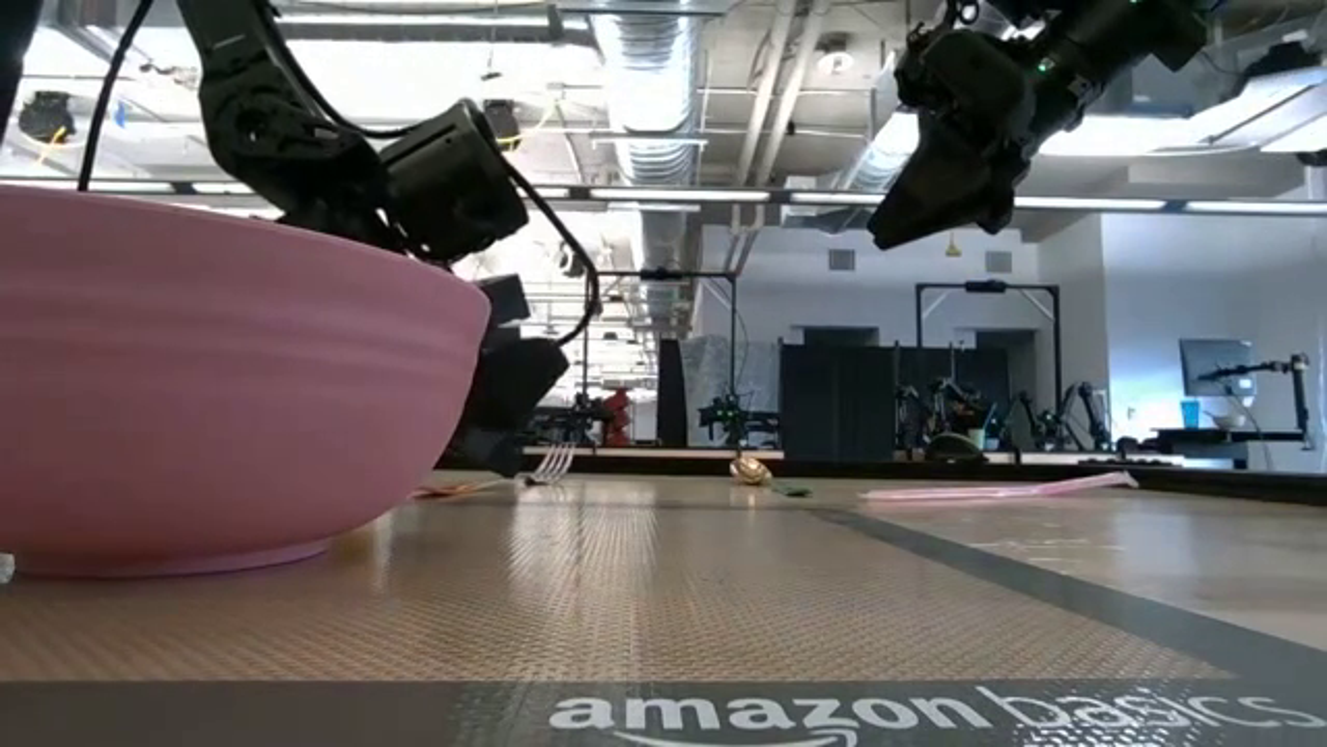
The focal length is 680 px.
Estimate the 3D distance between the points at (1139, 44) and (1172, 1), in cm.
2.6
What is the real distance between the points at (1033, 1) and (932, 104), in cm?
8.1
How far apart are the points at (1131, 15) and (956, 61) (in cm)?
12.6
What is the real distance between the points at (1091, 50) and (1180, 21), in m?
0.05
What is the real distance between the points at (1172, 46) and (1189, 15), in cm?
2.0
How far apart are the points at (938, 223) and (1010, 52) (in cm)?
11.0
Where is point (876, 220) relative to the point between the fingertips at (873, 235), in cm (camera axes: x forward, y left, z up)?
-1.7, 0.4, 0.6
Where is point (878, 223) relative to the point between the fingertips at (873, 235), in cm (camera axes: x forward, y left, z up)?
-1.7, 0.3, 0.5
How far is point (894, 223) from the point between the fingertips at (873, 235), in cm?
2.5
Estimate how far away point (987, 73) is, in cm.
35.7
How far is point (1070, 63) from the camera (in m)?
0.40
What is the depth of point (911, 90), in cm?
47.5
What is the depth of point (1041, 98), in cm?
40.9
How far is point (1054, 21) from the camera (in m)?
0.42
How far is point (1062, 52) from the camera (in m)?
0.41
